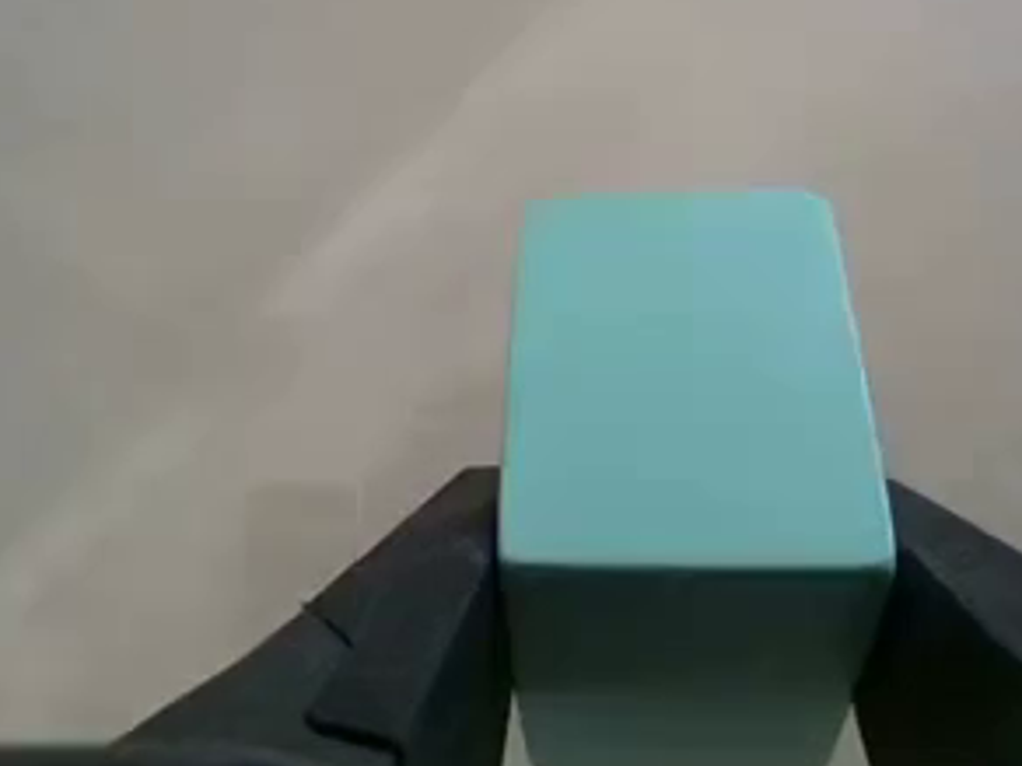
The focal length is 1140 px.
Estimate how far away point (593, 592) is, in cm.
8.5
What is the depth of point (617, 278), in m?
0.102
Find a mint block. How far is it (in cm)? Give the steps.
Location: (684, 452)
Edge pixels: (502, 486), (887, 486)
Size in the image = 887 - 502 = 385 px
Actual size ≈ 2.9 cm
Distance = focal length * actual size / size in the image = 1140 * 2.9 / 385 = 8.6 cm
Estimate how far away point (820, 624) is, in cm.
8.7
